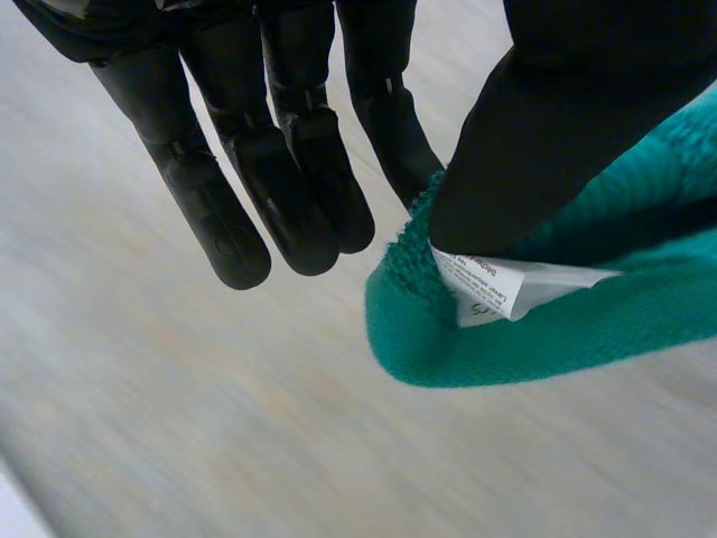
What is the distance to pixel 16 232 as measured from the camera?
57.2 centimetres

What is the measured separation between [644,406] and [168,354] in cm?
55.4

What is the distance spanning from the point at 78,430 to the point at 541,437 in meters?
0.53

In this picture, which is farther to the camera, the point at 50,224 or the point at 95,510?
the point at 50,224

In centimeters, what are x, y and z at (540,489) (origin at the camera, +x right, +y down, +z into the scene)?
(19.6, 23.5, 47.4)

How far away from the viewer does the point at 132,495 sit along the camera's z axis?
48.5 cm

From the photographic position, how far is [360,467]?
0.48m

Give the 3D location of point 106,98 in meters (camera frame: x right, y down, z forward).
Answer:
(-0.360, -0.249, 0.620)

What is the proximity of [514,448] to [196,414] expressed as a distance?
0.36 m

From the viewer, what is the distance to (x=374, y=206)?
564mm

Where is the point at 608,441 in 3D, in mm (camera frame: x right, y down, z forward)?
(277, 187, 484)

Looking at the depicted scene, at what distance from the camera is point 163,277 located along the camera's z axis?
0.55m

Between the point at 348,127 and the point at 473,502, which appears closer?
the point at 473,502

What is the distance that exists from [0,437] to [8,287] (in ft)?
0.59

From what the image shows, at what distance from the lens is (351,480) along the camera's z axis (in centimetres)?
48.2

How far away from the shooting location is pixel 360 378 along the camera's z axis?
1.671 ft

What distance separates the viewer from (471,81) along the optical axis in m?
0.61

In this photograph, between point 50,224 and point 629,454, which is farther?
point 50,224

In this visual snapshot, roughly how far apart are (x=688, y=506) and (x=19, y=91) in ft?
3.27

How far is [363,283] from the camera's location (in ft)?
1.77

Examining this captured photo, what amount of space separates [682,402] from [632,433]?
0.07m
